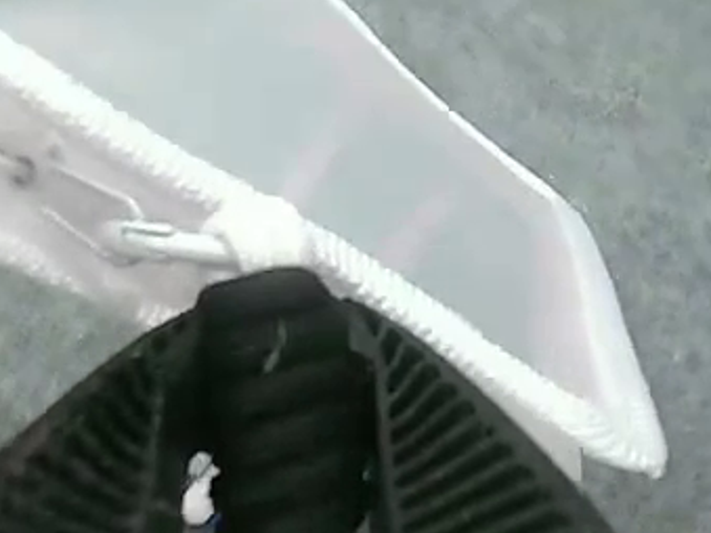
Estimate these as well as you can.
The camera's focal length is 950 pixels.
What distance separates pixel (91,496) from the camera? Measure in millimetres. 96 millimetres
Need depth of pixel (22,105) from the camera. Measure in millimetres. 135 millimetres
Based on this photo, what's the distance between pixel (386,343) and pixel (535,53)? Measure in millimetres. 239 millimetres
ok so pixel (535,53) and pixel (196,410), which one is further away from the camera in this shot pixel (535,53)
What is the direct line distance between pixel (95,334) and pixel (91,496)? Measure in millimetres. 209 millimetres
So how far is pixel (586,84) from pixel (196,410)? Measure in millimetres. 257 millimetres
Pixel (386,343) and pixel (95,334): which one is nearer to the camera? pixel (386,343)
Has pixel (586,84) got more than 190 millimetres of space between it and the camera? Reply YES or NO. YES
